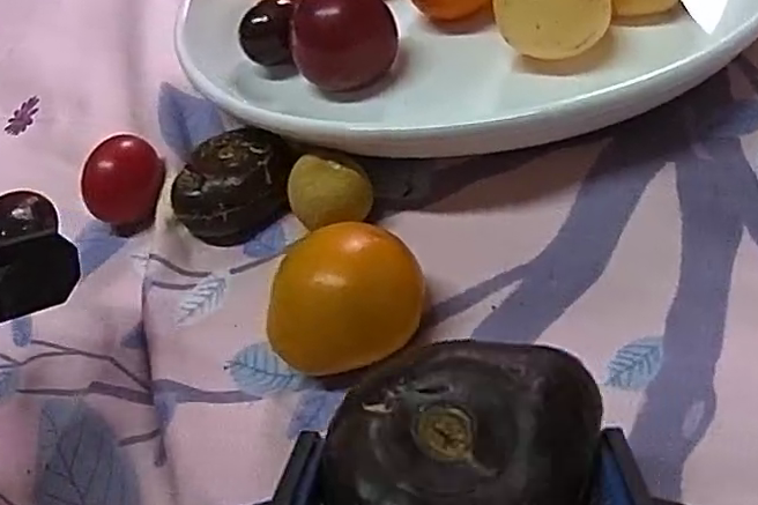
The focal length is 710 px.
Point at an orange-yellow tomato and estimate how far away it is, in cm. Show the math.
Location: (349, 283)
Opposite edges: (267, 316), (422, 277)
Span in pixels = sqrt((422 - 267)**2 + (316 - 277)**2) = 160 px
True span ~ 4.2 cm
Distance from the camera = focal length * true span / span in pixels = 710 * 4.2 / 160 = 18.6 cm
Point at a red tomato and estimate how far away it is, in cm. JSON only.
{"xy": [125, 175], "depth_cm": 22.9}
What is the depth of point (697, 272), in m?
0.186
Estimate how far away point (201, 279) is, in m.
0.220
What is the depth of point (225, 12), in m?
0.290
